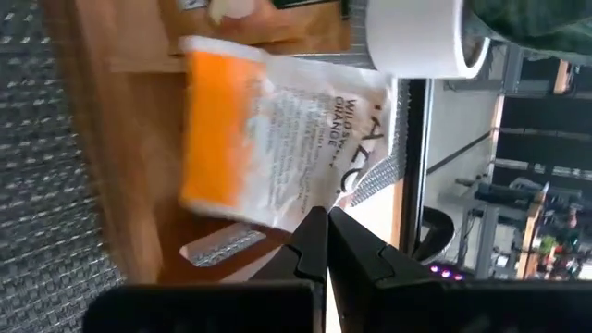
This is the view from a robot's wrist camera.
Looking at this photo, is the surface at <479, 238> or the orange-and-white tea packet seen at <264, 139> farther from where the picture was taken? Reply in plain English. Looks like the surface at <479, 238>.
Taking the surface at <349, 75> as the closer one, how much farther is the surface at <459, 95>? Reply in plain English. Something like 2654 mm.
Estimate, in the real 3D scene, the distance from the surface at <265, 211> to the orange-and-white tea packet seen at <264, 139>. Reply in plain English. That's roughly 29 mm.
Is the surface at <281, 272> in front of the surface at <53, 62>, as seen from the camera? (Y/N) Y.
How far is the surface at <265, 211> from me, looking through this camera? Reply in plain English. It's roughly 122 mm from the lens.
